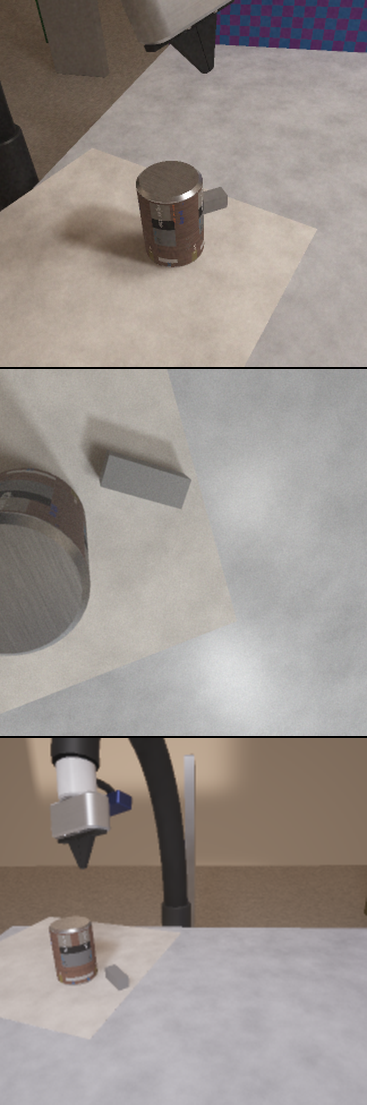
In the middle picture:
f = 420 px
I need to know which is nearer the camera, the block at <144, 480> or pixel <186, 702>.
the block at <144, 480>
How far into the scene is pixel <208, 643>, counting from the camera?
0.366 m
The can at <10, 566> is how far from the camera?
0.188 m
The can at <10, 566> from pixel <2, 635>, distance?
0.036 m
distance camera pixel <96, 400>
0.273 m
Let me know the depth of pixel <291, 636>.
0.385 m
